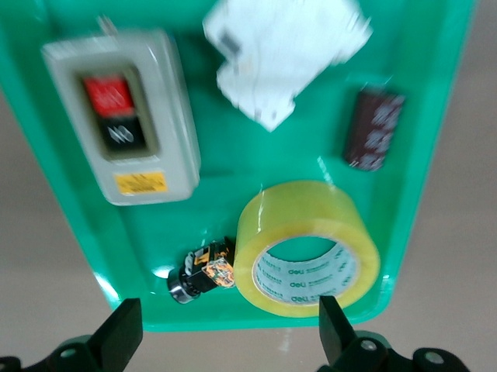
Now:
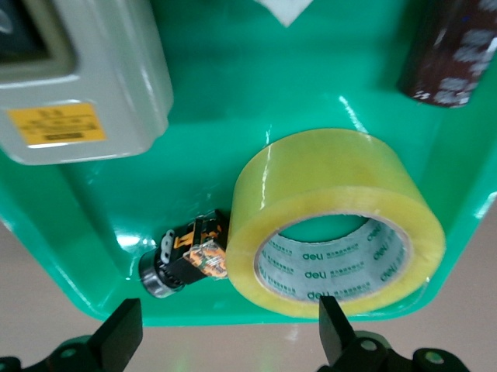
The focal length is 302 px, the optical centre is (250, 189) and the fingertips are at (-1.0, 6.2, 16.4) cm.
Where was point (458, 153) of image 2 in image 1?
[385, 199]
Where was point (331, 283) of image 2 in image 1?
[309, 290]
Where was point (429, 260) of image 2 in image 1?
[370, 269]
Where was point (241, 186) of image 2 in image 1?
[243, 219]
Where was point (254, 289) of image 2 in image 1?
[253, 292]
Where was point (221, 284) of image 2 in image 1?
[227, 294]
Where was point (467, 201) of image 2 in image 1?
[394, 233]
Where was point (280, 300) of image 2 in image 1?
[272, 301]
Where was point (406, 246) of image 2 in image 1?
[354, 259]
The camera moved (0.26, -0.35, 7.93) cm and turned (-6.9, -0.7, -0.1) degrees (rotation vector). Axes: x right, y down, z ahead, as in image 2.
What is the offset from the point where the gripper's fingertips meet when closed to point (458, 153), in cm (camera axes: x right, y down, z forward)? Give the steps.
In image 1: (385, 199)
Lens distortion: small
Corrected for the turn = (385, 199) rotated by (6.9, 0.7, 0.1) degrees = (390, 163)
Shift in x = 390 - 458 = -68 px
Pixels from centre = 390 - 250 = 140 px
Depth = (focal length · move right - pixels from centre · move ahead) / shift = (302 · 0.26 - 140 · 7.93) / (-68) = (78.52 - 1110.2) / (-68) = -1031.68 / (-68) = 15.2 cm
Right of the camera = (x - centre x) · depth / focal length = (458 - 250) · 15.2 / 302 = 10.5 cm
Down from the camera = (y - centre y) · depth / focal length = (153 - 189) · 15.2 / 302 = -1.8 cm
Offset = (right, down, depth) - fingertips = (10.5, -1.8, 15.2) - (-1.0, 6.2, 16.4) = (11.5, -8.0, -1.2) cm
Between the fingers? no
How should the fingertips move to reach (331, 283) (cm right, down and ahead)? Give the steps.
In image 1: (309, 290)
Lens distortion: small
Corrected for the turn = (309, 290) rotated by (6.9, 0.7, 0.1) degrees = (311, 251)
Shift in y = 251 - 283 = -32 px
Pixels from centre = 251 - 189 = 62 px
Depth = (focal length · move down - pixels from centre · move ahead) / shift = (302 · (-0.35) - 62 · 7.93) / (-32) = (-105.7 - 491.66) / (-32) = -597.36 / (-32) = 18.7 cm
Right of the camera = (x - centre x) · depth / focal length = (331 - 250) · 18.7 / 302 = 5.0 cm
Down from the camera = (y - centre y) · depth / focal length = (283 - 189) · 18.7 / 302 = 5.8 cm
Offset = (right, down, depth) - fingertips = (5.0, 5.8, 18.7) - (-1.0, 6.2, 16.4) = (6.0, -0.4, 2.3) cm
Between the fingers? no
